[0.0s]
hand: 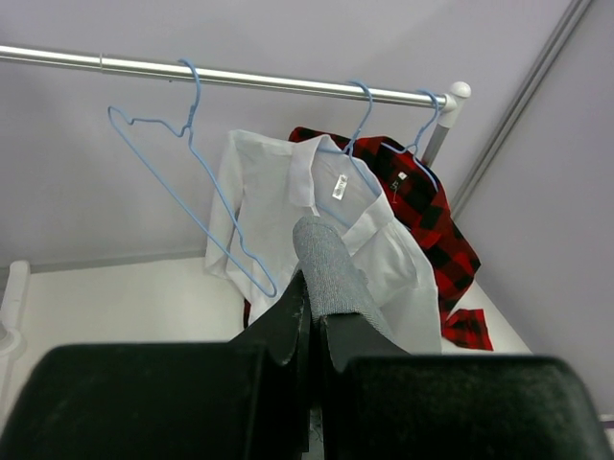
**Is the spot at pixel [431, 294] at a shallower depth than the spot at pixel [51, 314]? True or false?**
True

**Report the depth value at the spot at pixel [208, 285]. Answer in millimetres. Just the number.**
840

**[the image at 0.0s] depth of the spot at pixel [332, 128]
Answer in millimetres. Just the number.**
807

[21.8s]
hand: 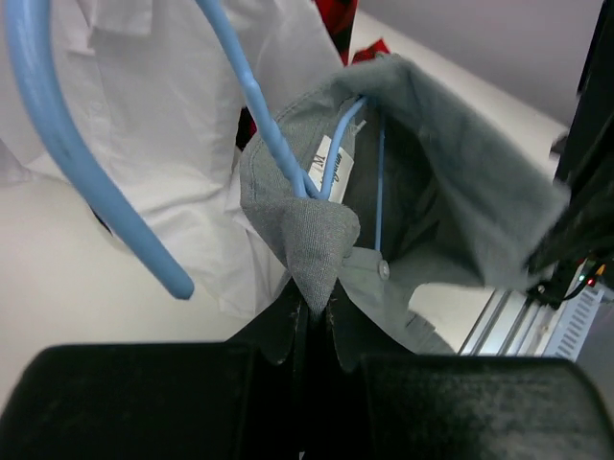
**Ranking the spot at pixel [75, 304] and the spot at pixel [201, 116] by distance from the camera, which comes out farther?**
spot at pixel [75, 304]

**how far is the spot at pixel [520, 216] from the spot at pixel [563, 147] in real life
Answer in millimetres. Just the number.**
38

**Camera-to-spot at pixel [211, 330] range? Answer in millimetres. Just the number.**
477

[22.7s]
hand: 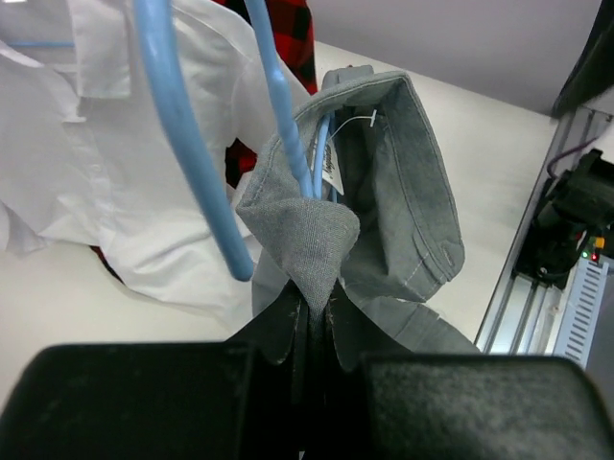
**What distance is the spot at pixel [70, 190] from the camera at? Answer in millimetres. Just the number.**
527

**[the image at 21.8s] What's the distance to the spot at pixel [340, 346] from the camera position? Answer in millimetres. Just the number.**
76

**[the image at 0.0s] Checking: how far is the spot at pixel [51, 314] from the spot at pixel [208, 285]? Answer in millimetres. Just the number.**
300

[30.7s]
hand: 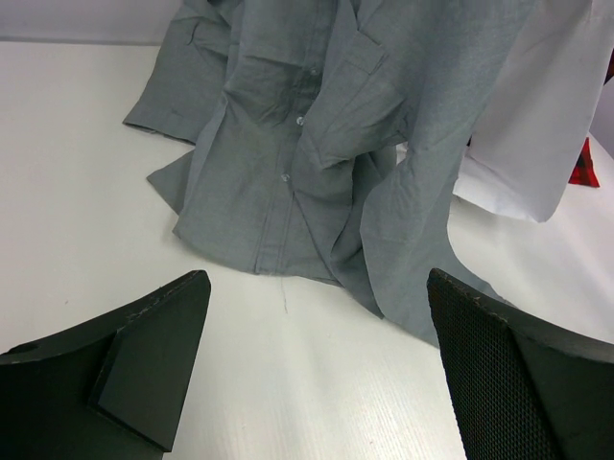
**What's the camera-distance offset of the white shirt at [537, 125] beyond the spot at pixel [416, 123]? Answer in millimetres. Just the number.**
138

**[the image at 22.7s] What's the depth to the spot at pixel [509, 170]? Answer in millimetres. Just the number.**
645

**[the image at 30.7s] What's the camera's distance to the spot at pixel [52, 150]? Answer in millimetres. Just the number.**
472

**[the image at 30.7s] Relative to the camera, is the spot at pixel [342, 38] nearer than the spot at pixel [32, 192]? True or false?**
True

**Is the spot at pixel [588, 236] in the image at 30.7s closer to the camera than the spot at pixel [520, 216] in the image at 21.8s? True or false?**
False

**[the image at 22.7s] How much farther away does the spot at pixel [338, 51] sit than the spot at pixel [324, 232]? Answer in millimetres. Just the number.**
728

